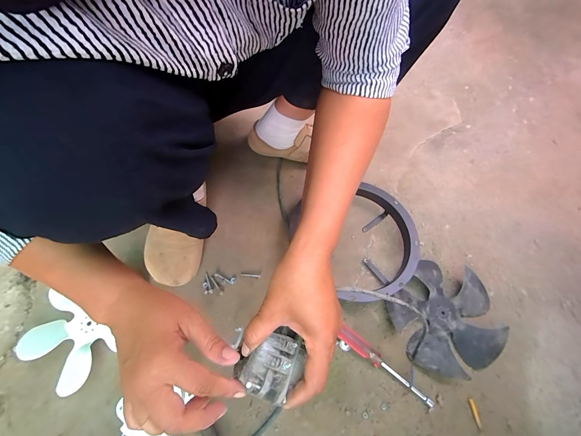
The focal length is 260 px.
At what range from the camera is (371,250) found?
52.9cm

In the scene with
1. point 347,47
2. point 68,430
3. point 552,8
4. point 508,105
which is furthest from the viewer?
point 552,8

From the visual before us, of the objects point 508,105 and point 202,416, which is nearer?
point 202,416

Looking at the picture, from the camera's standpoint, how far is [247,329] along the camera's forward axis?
0.259 m

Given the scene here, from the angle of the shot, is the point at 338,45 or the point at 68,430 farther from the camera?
the point at 68,430

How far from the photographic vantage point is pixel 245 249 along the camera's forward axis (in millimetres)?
521

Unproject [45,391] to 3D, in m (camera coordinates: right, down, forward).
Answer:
(-0.366, 0.259, 0.395)

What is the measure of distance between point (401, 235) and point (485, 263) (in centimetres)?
16.5

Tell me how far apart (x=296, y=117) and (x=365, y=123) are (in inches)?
10.02

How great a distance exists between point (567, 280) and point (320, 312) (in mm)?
568

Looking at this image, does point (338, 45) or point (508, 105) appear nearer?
point (338, 45)

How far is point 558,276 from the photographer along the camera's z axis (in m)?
0.508

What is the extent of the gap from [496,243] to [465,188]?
138 mm

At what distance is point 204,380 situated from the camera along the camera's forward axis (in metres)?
0.240

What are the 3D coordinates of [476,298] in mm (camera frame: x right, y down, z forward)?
(334, 144, 473)

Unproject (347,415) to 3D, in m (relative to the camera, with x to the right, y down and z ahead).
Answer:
(0.088, 0.304, 0.408)

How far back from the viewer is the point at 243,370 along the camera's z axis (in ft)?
0.855

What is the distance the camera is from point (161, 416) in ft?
0.731

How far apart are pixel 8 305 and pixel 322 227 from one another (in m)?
0.562

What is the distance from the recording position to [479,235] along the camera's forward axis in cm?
54.9

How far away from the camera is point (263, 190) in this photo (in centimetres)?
57.8

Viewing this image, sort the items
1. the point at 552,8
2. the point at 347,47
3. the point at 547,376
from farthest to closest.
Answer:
the point at 552,8, the point at 547,376, the point at 347,47

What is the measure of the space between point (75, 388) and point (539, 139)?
106.9 cm
